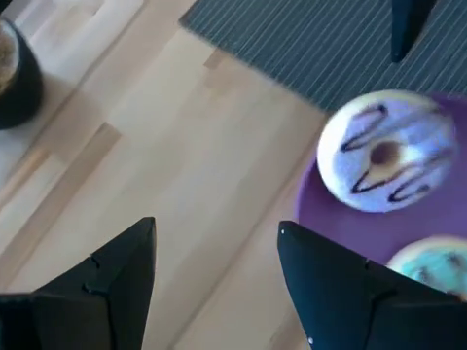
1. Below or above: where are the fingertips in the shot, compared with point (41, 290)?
above
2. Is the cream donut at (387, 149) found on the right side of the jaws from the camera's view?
yes
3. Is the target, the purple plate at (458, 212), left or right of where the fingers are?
right
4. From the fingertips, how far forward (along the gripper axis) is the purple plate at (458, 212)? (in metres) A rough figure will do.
0.12 metres
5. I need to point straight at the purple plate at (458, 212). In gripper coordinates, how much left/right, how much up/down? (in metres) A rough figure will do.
right 0.19 metres, down 0.05 metres
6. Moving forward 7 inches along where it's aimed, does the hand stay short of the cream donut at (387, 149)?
no
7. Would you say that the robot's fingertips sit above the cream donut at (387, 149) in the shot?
no
